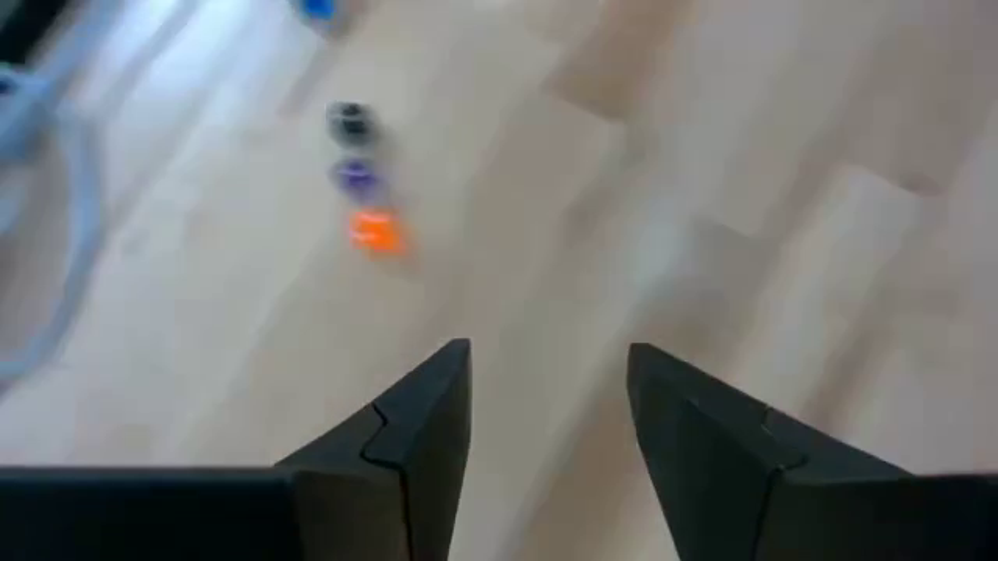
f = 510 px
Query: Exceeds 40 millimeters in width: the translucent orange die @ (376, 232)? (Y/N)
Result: N
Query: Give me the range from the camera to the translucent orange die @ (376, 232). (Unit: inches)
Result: approximately 8.7 inches
